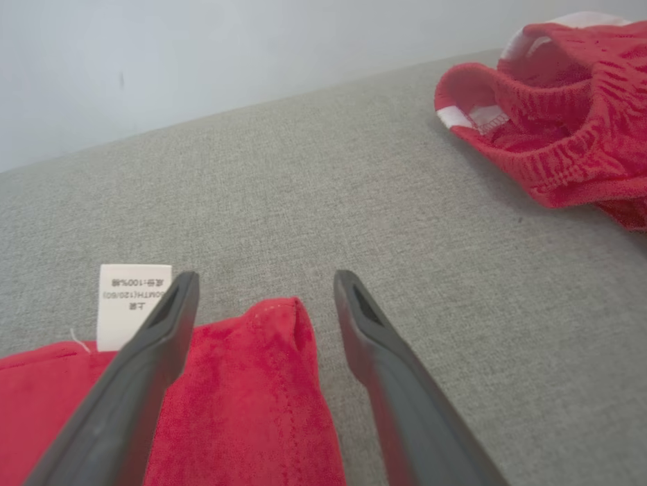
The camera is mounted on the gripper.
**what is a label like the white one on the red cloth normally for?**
showing size and fabric info

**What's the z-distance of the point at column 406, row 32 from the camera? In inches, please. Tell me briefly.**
16.8 inches from the camera.

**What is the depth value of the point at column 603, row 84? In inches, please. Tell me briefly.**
Somewhere near 5.6 inches.

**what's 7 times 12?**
it's 84

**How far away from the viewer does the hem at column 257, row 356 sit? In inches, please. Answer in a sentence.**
The camera is 4.9 inches from the hem at column 257, row 356.

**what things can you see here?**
two red pieces of clothing, a white label, a grey textured surface, a pale background and two dark gripper fingers.

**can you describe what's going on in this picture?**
a gripper with two dark fingers is held open over a piece of red fabric lying on a grey textured surface. the fabric has a white label sticking out of it, and there's another bunched-up red garment with white trim at the upper right. a plain pale area runs along the top.

